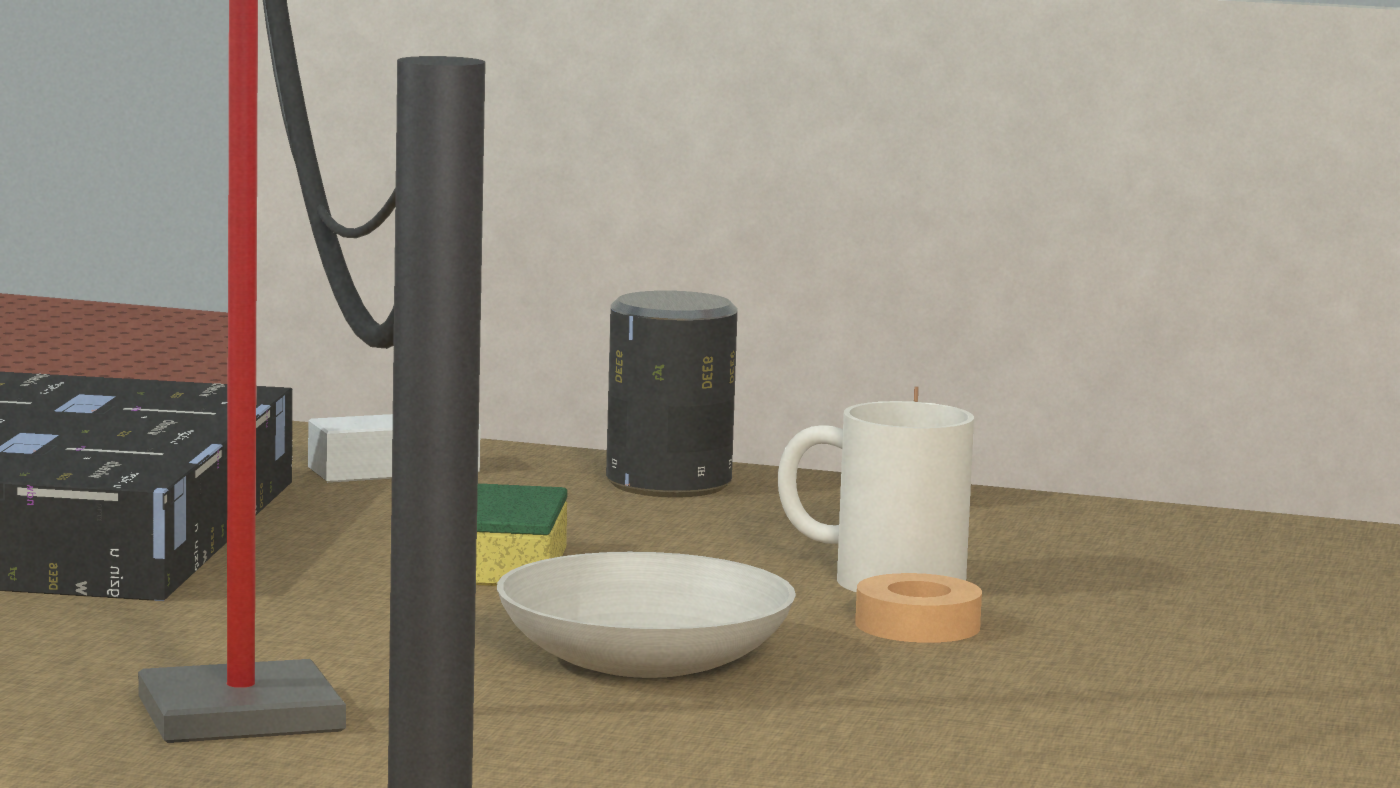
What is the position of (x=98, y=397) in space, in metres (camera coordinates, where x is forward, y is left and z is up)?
(1.915, 0.339, -0.002)

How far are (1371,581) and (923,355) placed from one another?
0.600 m

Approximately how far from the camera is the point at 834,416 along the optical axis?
240.1 cm

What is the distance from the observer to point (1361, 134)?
226.2 centimetres

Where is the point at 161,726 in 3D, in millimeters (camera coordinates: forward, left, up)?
(1484, 235, -145)

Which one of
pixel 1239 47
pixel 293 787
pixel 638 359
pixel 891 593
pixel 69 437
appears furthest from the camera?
pixel 1239 47

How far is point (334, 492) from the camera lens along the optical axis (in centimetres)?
195.2

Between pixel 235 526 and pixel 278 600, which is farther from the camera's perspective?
pixel 278 600

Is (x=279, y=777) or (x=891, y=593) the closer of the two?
(x=279, y=777)

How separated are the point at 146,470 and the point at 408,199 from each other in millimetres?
647

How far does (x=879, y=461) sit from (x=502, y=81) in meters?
0.760

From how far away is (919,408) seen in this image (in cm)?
180.4

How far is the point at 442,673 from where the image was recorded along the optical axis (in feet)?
3.811

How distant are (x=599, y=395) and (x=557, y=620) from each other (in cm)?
88.4

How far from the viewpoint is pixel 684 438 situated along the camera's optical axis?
1.956 meters

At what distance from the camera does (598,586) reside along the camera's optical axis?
66.31 inches

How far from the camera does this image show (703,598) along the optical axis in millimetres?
1680
